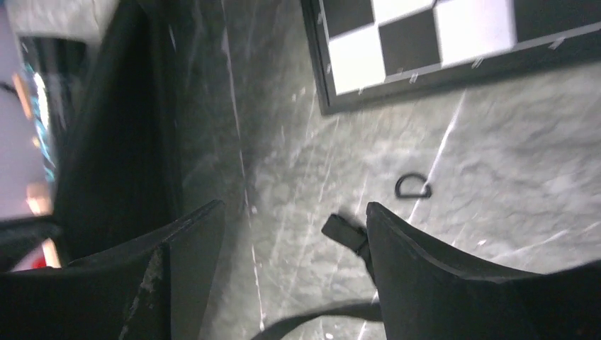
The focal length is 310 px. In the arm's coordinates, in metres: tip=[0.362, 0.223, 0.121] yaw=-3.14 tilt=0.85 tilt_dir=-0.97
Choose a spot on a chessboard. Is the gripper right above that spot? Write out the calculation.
Chessboard: pixel (393, 40)
Going straight down, the gripper lands at: (375, 168)
Error right in the image ≈ 0.016 m
Error up in the image ≈ 0.089 m
Image right, in the arm's axes = (cos(yaw), sin(yaw)) = (cos(-3.14), sin(-3.14)) = (-1.000, -0.002)
Image up, in the arm's axes = (-sin(yaw), cos(yaw)) = (0.002, -1.000)
Move = error right * image right + error up * image up = 0.016 * (-1.000, -0.002) + 0.089 * (0.002, -1.000) = (-0.016, -0.089) m
Target = tip + move = (0.362, 0.223) + (-0.016, -0.089) = (0.346, 0.134) m
Distance to move = sqrt((-0.016)^2 + (-0.089)^2) = 0.090 m
Lined up (within 0.02 m)? 0.090 >= 0.02, so no
